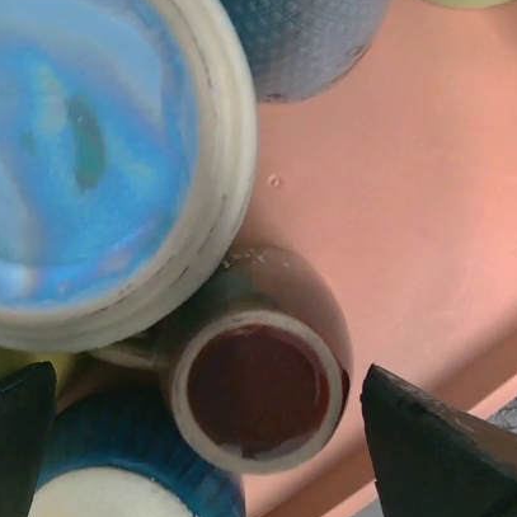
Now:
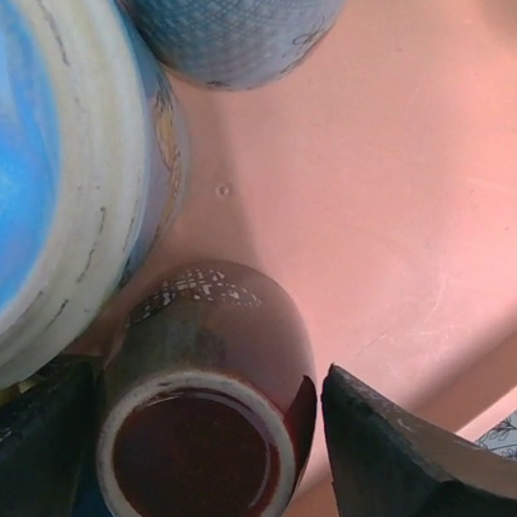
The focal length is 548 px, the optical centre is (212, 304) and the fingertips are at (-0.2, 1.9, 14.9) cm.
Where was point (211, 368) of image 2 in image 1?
[277, 310]
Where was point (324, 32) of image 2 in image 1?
[369, 45]
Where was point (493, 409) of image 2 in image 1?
[512, 386]
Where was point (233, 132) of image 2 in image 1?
[285, 136]
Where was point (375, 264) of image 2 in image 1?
[409, 250]
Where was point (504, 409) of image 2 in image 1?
out of view
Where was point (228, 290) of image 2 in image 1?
[279, 260]
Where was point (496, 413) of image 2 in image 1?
[514, 390]
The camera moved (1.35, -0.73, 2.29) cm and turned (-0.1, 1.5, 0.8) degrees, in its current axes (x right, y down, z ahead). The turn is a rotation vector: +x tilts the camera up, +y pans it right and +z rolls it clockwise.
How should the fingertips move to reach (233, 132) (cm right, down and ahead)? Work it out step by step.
Same point in image 1: (285, 136)
Lens distortion: small
Without the rotation = (285, 136) rotated by (0.1, -1.5, -0.8) degrees = (268, 135)
Shift in x = 268 - 233 = 35 px
Pixels from centre = 268 - 212 = 56 px
Depth = (focal length * move right - pixels from centre * move ahead) / shift = (548 * 1.35 - 56 * 2.29) / 35 = (739.8 - 128.24) / 35 = 611.56 / 35 = 17.5 cm
Right of the camera = (x - centre x) * depth / focal length = (233 - 212) * 17.5 / 548 = 0.7 cm
Down from the camera = (y - centre y) * depth / focal length = (132 - 304) * 17.5 / 548 = -5.5 cm
From the fingertips = (right, down, depth) - fingertips = (0.7, -5.5, 17.5) - (-0.2, 1.9, 14.9) = (0.9, -7.4, 2.6) cm
If I closed now, would that point be between the fingertips? no
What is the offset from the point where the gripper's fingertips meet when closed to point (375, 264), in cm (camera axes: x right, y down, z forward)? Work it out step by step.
Same point in image 1: (409, 250)
Lens distortion: small, but the shift is too small to rely on once the turn is undone
Depth ≈ 18.8 cm
Right of the camera = (x - centre x) * depth / focal length = (375 - 212) * 18.8 / 548 = 5.6 cm
Down from the camera = (y - centre y) * depth / focal length = (264 - 304) * 18.8 / 548 = -1.4 cm
From the fingertips = (right, down, depth) - fingertips = (5.6, -1.4, 18.8) - (-0.2, 1.9, 14.9) = (5.8, -3.3, 3.9) cm
If I closed now, would that point be between the fingertips? no
